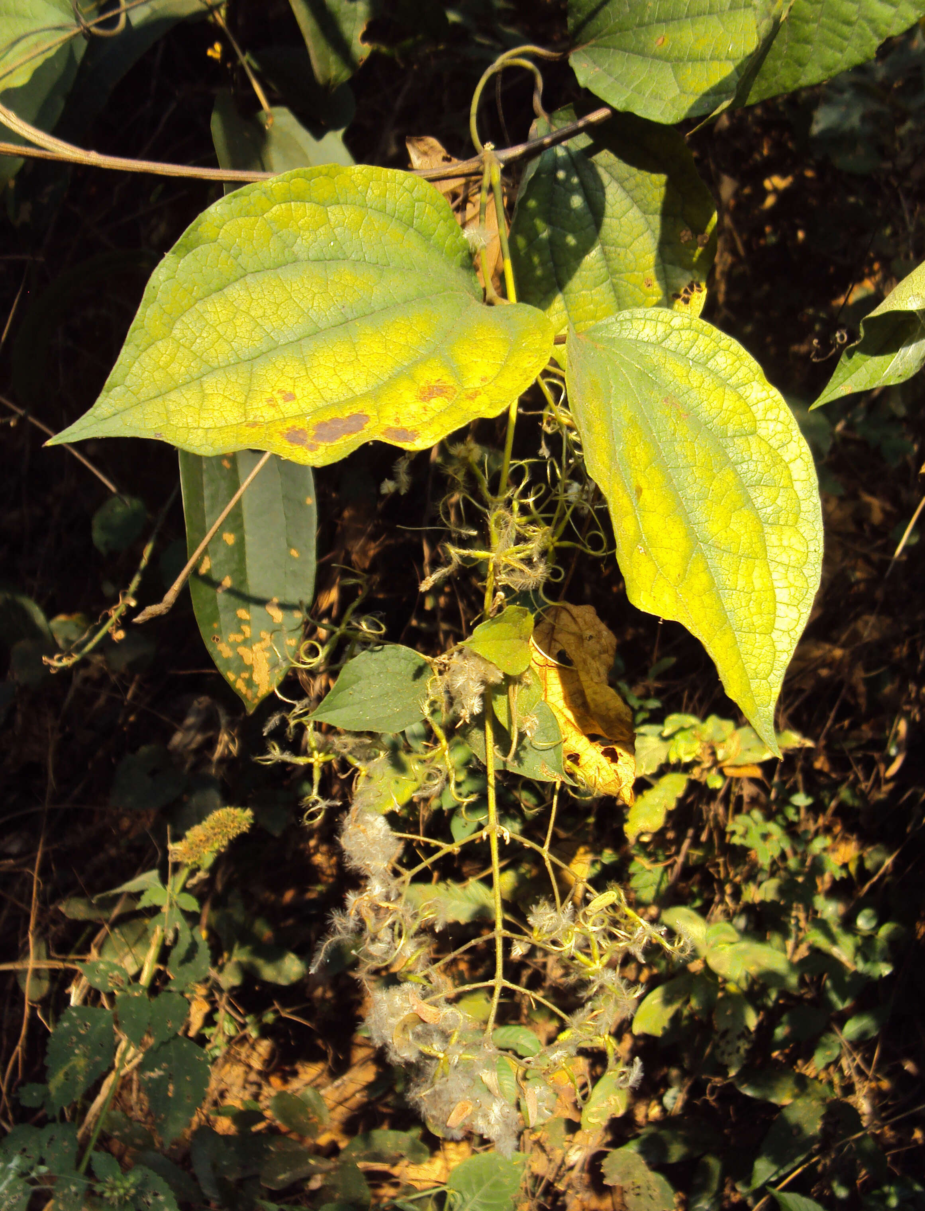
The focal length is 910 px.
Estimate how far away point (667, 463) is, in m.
0.157
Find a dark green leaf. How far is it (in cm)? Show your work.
Location: (250, 565)
Edges: (245, 451), (257, 702)
Span in the image = √((257 − 245)² + (702 − 451)²) = 251 px
Real span ≈ 6.2 cm
Depth = focal length × real span ÷ span in the image = 910 × 6.2 ÷ 251 = 22.5 cm
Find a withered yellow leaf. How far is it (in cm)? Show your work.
Location: (587, 698)
Edges: (558, 606), (623, 802)
Span in the image = √((623 − 558)² + (802 − 606)²) = 206 px
Real span ≈ 4.5 cm
Depth = focal length × real span ÷ span in the image = 910 × 4.5 ÷ 206 = 19.9 cm
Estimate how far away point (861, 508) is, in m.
0.300
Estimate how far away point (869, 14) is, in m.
0.171
